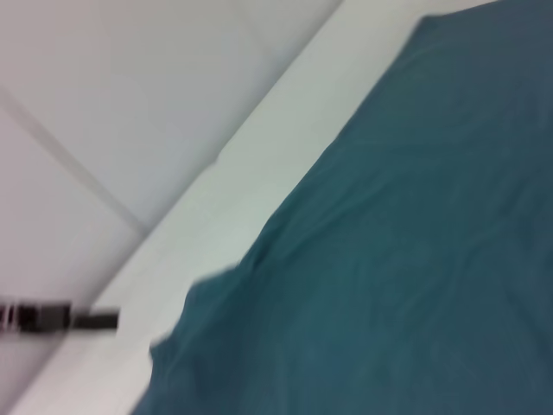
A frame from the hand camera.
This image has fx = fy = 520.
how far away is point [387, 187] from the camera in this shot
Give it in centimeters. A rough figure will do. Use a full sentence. Point [387, 187] is at a depth of 52 centimeters.
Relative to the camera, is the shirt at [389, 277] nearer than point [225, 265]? Yes
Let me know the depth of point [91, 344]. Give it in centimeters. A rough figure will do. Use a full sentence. The z-distance from the camera to point [91, 344] is 71 centimeters.
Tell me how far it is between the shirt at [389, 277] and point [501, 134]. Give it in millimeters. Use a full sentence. Measured in 3D, the distance from the shirt at [389, 277] to point [501, 134] is 167 millimeters.
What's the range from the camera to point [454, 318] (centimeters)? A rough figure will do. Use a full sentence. In this image, the depth of point [454, 318] is roughly 37 centimeters.
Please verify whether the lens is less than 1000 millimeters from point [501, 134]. Yes
